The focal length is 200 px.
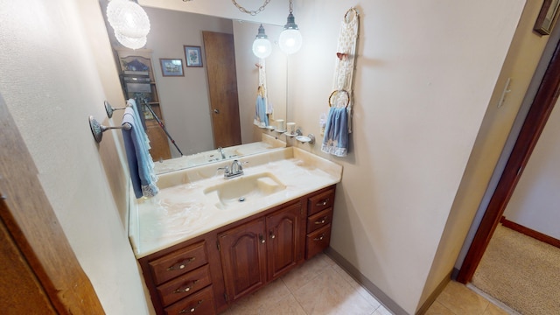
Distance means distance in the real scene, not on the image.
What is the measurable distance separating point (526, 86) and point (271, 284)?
204 centimetres

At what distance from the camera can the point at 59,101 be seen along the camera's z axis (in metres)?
0.42

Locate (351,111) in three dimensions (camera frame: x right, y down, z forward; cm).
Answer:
(48, -31, 139)

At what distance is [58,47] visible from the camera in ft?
1.59

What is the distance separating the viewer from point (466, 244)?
1538mm

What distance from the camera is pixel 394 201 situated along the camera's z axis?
125cm

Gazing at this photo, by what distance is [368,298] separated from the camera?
4.95ft

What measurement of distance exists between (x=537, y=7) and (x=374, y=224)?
126 centimetres

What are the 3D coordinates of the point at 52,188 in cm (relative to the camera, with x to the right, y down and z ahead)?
(-34, 5, 30)

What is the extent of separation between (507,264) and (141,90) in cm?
316

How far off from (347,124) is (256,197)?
0.86 metres

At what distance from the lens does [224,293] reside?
129cm

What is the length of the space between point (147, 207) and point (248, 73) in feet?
3.95

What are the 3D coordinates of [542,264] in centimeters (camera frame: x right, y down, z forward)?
(226, 92, 177)

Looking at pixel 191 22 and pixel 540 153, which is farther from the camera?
pixel 540 153

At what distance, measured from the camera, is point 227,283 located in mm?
1278

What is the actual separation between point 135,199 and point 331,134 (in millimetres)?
1350

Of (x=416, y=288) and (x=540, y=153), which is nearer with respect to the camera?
(x=416, y=288)

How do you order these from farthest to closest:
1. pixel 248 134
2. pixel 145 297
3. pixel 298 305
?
pixel 248 134, pixel 298 305, pixel 145 297

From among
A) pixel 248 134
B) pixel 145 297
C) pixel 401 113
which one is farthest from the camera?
pixel 248 134

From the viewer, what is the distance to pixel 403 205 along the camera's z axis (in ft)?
3.97

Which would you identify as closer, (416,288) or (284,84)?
(416,288)

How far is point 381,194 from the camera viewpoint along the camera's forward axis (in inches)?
51.7
